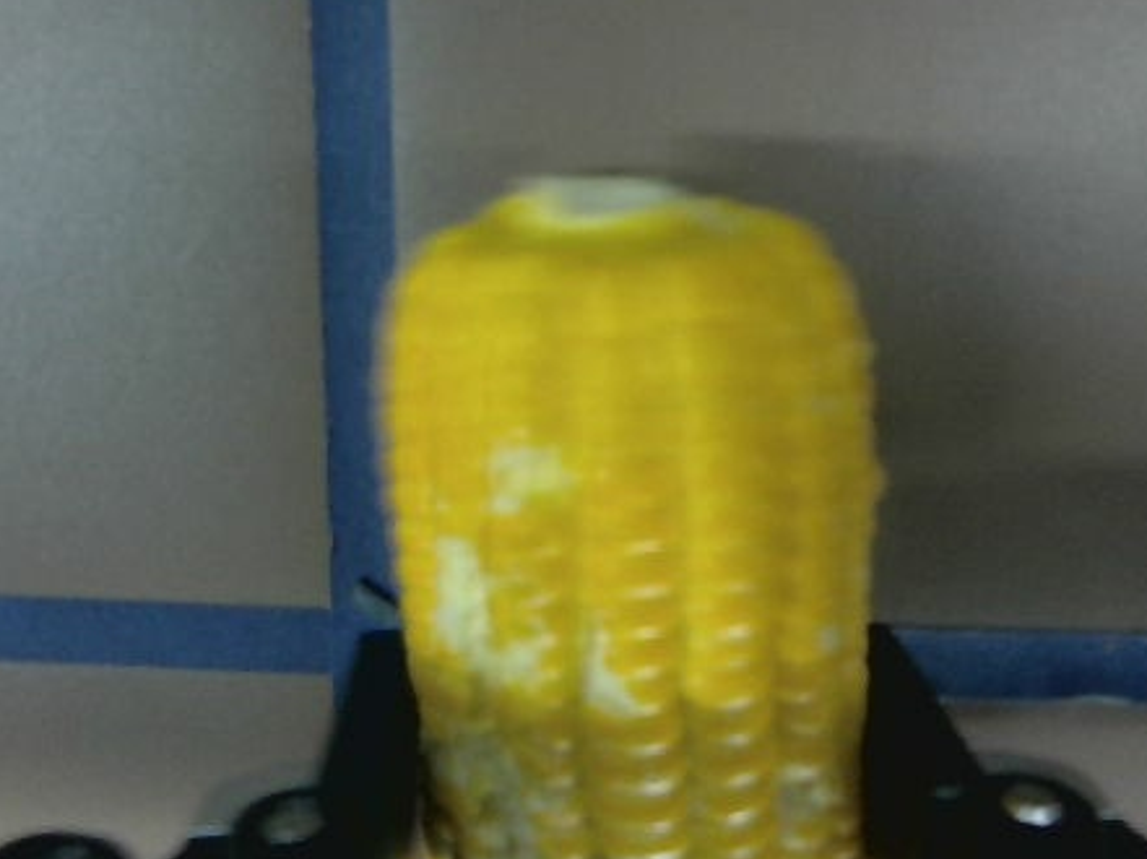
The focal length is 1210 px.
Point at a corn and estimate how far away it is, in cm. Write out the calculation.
Pixel: (633, 475)
Edges: (396, 529), (870, 529)
Size in the image = 870 - 396 = 474 px
Actual size ≈ 5.2 cm
Distance from the camera = focal length × actual size / size in the image = 1210 × 5.2 / 474 = 13.3 cm
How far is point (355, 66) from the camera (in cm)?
15.2
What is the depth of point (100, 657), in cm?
17.0
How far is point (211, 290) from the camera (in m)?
0.159
